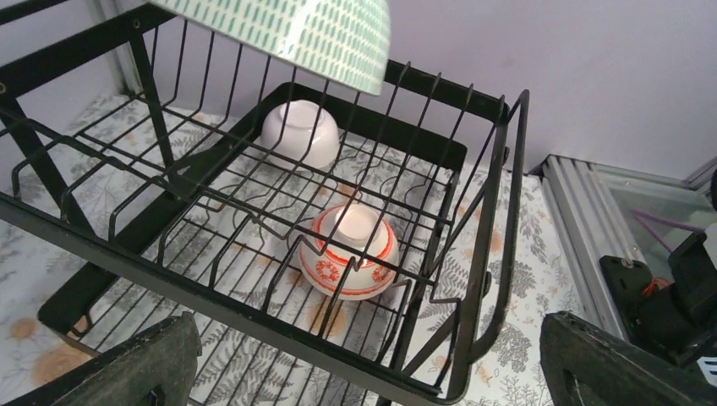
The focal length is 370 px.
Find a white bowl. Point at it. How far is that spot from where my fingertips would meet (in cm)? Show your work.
Where the fingertips would meet: pixel (367, 334), depth ≈ 9.5 cm
White bowl: pixel (292, 143), depth ≈ 46.3 cm
Ahead = object depth − fingertip depth = 46.3 − 9.5 = 36.8 cm
Right of the fingertips ≈ -8.8 cm
Down from the fingertips ≈ -10.9 cm
Straight-line distance = √(ahead² + right² + down²) = √(36.8² + (-8.8)² + (-10.9)²) = 39.4 cm
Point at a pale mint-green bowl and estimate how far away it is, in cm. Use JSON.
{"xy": [327, 35], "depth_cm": 10.6}
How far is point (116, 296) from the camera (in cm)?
36.3
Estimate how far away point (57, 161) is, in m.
0.45
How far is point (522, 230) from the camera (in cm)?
52.8
